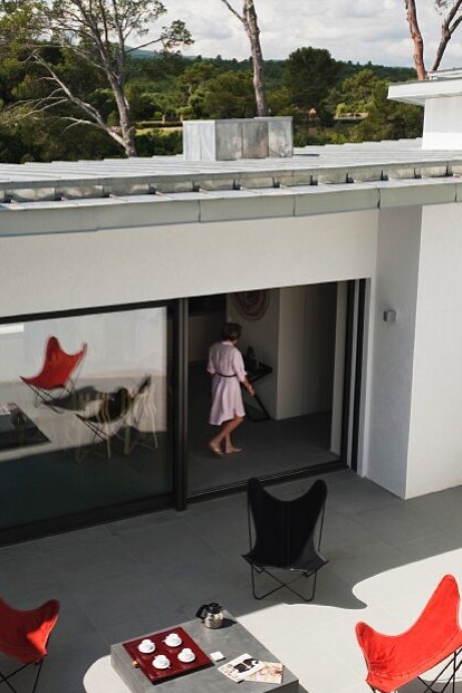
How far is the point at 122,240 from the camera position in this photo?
28.6ft

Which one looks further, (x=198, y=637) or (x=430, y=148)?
(x=430, y=148)

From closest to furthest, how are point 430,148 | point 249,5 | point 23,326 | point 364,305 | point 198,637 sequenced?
point 198,637 → point 23,326 → point 364,305 → point 430,148 → point 249,5

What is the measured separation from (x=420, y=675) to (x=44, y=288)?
4772 mm

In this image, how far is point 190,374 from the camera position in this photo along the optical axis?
14.6 m

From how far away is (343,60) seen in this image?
118 feet

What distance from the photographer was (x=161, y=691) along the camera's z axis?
21.1 ft

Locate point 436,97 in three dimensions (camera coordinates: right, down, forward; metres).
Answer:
(3.39, -4.10, 14.07)

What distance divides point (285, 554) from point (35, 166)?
6.08 meters

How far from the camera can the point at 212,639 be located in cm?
700

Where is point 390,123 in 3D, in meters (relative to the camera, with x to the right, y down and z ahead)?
(6.23, -8.76, 33.49)

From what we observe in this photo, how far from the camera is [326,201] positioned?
7944mm

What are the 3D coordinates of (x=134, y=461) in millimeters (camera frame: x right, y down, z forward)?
(-1092, 1285, 9769)

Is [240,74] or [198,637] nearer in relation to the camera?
[198,637]

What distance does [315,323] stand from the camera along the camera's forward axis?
12.8 metres

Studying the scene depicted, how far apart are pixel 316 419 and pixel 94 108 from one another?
23.1m

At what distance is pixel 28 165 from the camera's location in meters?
11.7

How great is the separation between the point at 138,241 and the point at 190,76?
2649cm

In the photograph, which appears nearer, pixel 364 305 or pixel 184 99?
pixel 364 305

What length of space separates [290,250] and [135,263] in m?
1.89

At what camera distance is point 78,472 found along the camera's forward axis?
9490 mm

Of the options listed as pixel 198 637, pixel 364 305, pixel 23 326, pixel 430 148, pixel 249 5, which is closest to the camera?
pixel 198 637

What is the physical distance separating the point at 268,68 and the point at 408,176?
87.7ft
